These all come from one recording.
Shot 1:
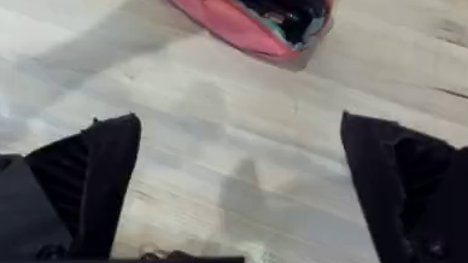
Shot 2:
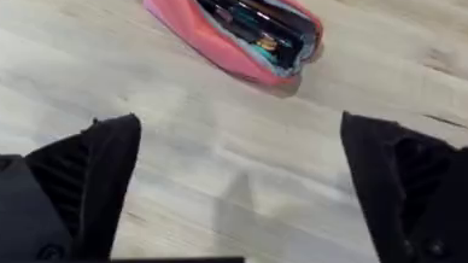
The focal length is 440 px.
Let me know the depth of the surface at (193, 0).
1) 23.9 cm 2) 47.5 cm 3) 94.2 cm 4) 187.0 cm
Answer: 2
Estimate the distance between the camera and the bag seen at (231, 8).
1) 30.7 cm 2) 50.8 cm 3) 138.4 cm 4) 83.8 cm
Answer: 2
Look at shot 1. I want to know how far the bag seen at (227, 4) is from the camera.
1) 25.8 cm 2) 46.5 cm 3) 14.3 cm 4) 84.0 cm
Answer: 2
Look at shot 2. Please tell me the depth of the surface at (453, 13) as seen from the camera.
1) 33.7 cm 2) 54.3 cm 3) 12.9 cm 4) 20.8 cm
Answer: 2
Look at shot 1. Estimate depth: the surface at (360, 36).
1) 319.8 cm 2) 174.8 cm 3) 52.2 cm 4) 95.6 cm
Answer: 3
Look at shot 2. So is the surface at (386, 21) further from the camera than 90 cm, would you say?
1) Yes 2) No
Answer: 2
